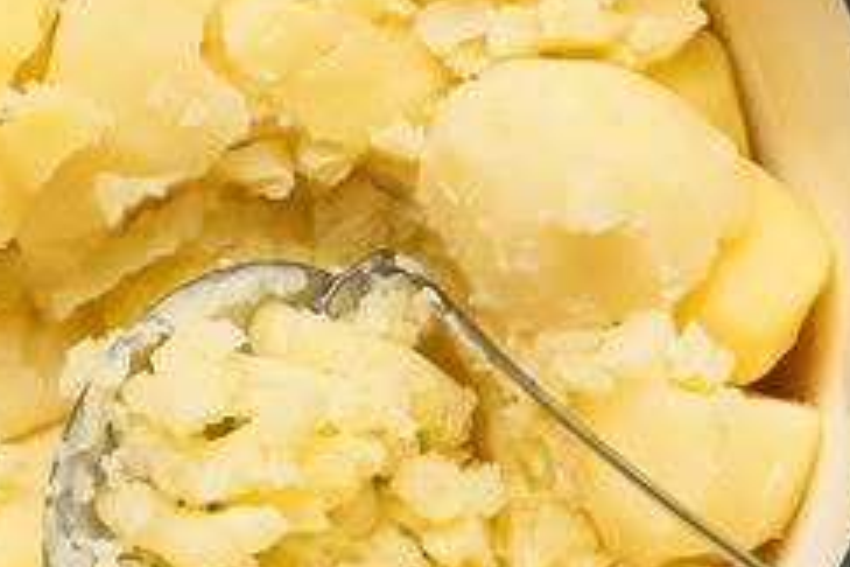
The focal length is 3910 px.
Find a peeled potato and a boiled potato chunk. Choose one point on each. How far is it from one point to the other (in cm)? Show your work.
Peeled potato: at (578, 190), depth ≈ 71.2 cm
Boiled potato chunk: at (148, 61), depth ≈ 72.7 cm
Difference across the image ≈ 8.1 cm
Depth difference = 72.7 − 71.2 = 1.5 cm
Distance = √(difference across the image² + depth difference²) = √(8.1² + 1.5²) = 8.2 cm
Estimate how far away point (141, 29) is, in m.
0.726
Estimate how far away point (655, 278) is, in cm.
72.0
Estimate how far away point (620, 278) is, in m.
0.723
